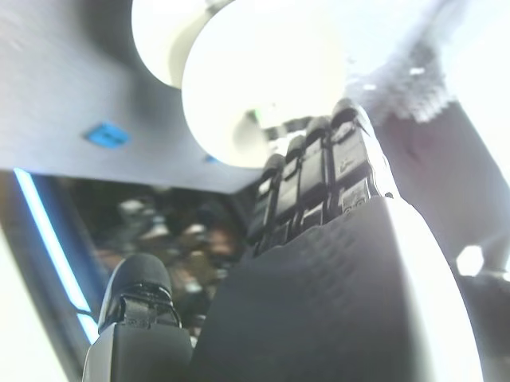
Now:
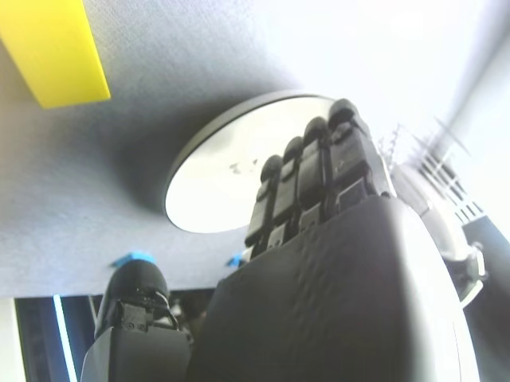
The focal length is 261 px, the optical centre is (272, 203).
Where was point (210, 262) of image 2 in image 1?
[189, 155]
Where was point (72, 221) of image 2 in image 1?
[30, 59]
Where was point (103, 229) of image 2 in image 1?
[67, 79]
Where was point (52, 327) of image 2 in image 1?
[31, 223]
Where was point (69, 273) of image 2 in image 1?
[38, 140]
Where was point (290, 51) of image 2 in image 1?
out of view
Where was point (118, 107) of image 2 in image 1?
out of view
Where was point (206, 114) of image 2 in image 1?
out of view
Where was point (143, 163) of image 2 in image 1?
out of view
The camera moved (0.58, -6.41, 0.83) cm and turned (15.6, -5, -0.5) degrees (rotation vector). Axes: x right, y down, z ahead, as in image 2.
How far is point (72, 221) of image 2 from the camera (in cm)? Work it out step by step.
Match in image 1: (30, 59)
Lens distortion: too large to triangulate
Depth ≈ 20.7 cm
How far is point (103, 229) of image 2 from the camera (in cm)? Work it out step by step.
Match in image 1: (67, 79)
Lens distortion: small
Corrected for the turn = (67, 79) rotated by (-15.6, 5, 0.5) degrees = (117, 161)
Parallax in y = 161 - 229 = -68 px
Pixels from centre = 161 - 203 = -42 px
Depth = (focal length * move down - pixels from centre * move ahead) / parallax = (261 * (-6.41) - (-42) * 0.83) / (-68) = (-1673.01 - (-34.86)) / (-68) = -1638.15 / (-68) = 24.1 cm
